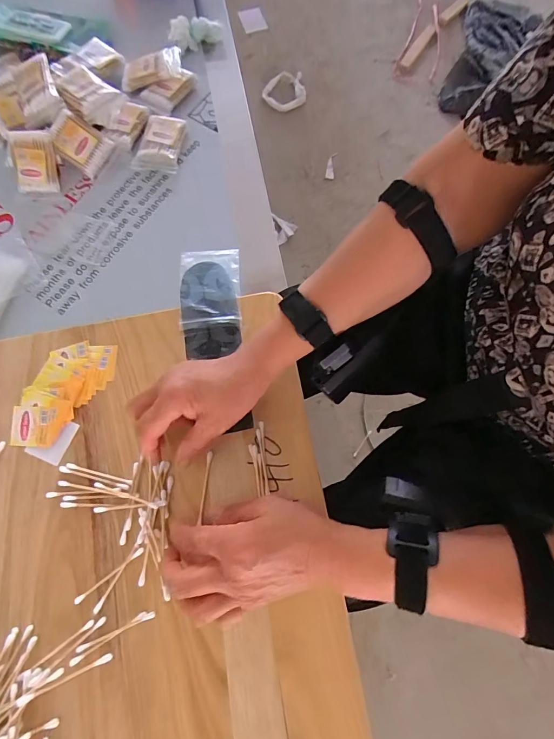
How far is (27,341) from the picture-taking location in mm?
404

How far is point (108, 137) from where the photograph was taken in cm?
51.8

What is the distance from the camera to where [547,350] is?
22.9 centimetres

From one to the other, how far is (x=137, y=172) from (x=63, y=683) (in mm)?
579

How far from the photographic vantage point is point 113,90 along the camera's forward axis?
0.513 m

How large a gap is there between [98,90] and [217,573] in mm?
616

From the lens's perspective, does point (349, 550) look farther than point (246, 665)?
No

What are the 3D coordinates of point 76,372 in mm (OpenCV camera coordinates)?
(-209, 3, 388)

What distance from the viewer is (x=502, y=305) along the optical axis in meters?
0.303

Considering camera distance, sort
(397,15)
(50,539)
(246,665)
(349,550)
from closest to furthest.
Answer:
(349,550)
(246,665)
(50,539)
(397,15)

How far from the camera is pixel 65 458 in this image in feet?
1.210

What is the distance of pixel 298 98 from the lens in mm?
1163

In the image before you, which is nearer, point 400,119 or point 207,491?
point 207,491

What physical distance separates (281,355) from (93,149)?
0.436 meters

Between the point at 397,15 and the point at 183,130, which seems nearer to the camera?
the point at 183,130

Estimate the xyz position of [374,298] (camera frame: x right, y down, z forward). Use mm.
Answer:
(83, -60, 312)

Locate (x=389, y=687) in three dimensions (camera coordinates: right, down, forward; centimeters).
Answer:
(22.0, 62.2, 73.7)

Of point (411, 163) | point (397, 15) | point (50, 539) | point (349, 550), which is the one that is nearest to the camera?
point (349, 550)

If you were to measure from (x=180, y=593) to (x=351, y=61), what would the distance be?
153.9 cm

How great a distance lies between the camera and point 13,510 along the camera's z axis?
356mm

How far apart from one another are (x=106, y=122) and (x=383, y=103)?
0.975 m

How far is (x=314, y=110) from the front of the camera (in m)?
1.153

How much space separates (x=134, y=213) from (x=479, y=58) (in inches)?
49.27
